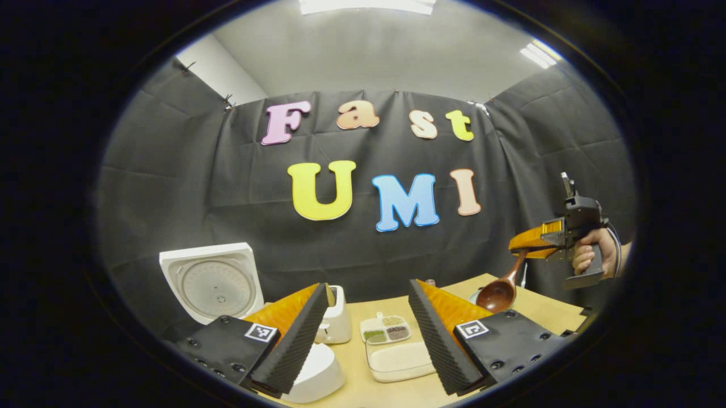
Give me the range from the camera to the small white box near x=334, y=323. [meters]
0.438 meters.
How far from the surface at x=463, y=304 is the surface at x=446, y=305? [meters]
0.012 meters.
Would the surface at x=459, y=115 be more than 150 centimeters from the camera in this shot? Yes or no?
No.
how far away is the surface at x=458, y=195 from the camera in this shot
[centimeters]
96.3 centimeters.
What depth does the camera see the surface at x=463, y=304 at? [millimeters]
90 millimeters.
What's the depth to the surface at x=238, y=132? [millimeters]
834 millimeters.
